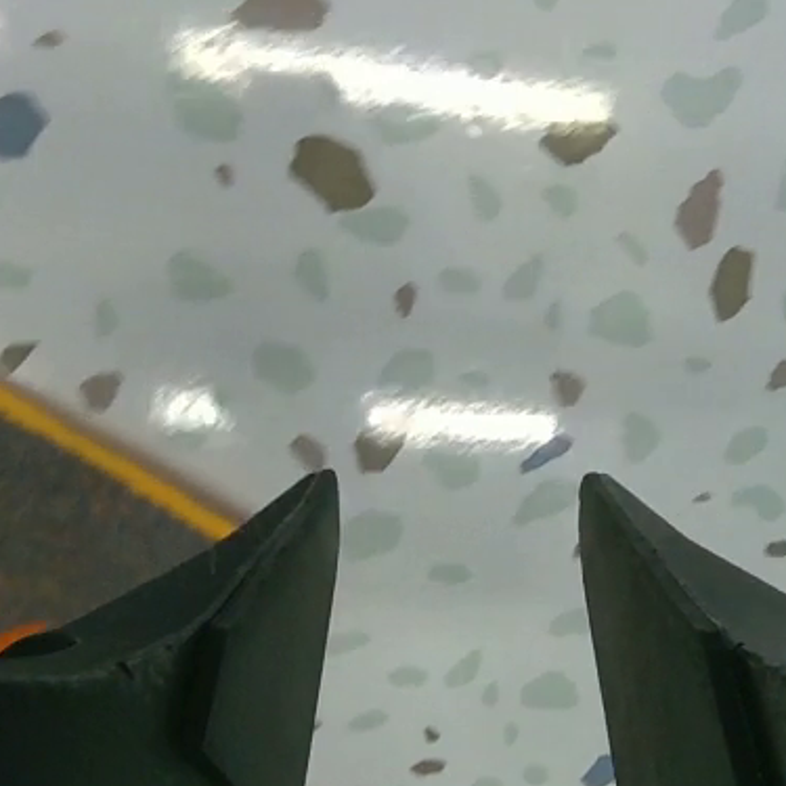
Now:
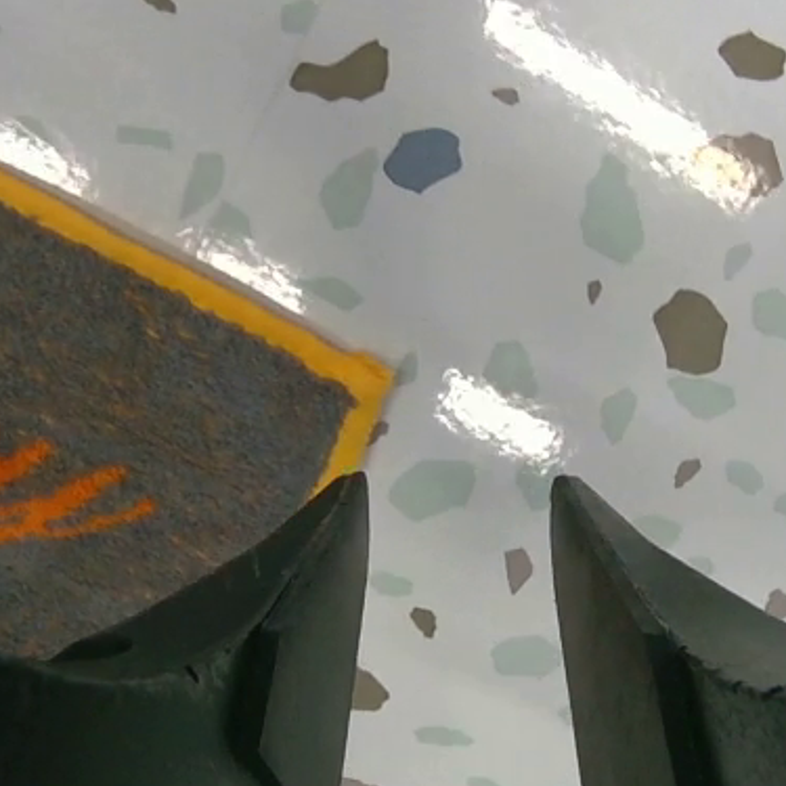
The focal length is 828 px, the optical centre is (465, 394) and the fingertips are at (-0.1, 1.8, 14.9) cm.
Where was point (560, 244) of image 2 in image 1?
[168, 146]
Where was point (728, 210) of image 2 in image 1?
[296, 53]
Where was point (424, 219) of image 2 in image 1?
[43, 176]
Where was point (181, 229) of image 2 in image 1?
out of view
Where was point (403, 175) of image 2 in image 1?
[3, 146]
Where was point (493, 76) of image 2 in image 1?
[27, 28]
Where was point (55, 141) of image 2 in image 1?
out of view
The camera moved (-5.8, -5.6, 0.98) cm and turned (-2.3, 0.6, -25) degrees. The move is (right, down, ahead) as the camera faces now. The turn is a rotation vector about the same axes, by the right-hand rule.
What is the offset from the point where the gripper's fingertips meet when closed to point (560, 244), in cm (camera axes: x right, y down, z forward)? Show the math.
In image 1: (168, 146)
Lens distortion: small
With the camera's turn undone = (168, 146) rotated by (2.3, -0.6, 25) degrees = (296, 3)
Shift in x = 296 - 560 = -264 px
Pixels from centre = 296 - 465 = -169 px
Depth = (focal length * move right - pixels from centre * move ahead) / shift = (828 * (-5.8) - (-169) * 0.98) / (-264) = (-4802.4 - (-165.62)) / (-264) = -4636.78 / (-264) = 17.6 cm
Right of the camera = (x - centre x) * depth / focal length = (560 - 465) * 17.6 / 828 = 2.0 cm
Down from the camera = (y - centre y) * depth / focal length = (244 - 394) * 17.6 / 828 = -3.2 cm
From the fingertips = (right, down, depth) - fingertips = (2.0, -3.2, 17.6) - (-0.1, 1.8, 14.9) = (2.1, -5.0, 2.7) cm
Would the fingertips close on that exact spot? no
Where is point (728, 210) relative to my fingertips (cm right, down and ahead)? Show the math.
In image 1: (296, 53)
Lens distortion: small
With the camera's turn undone = (296, 53) rotated by (2.3, -0.6, 25) degrees = (455, -29)
Shift in x = 455 - 728 = -273 px
Pixels from centre = 455 - 465 = -10 px
Depth = (focal length * move right - pixels from centre * move ahead) / shift = (828 * (-5.8) - (-10) * 0.98) / (-273) = (-4802.4 - (-9.8)) / (-273) = -4792.6 / (-273) = 17.6 cm
Right of the camera = (x - centre x) * depth / focal length = (728 - 465) * 17.6 / 828 = 5.6 cm
Down from the camera = (y - centre y) * depth / focal length = (210 - 394) * 17.6 / 828 = -3.9 cm
From the fingertips = (right, down, depth) - fingertips = (5.6, -3.9, 17.6) - (-0.1, 1.8, 14.9) = (5.7, -5.7, 2.7) cm
Would the fingertips close on that exact spot? no
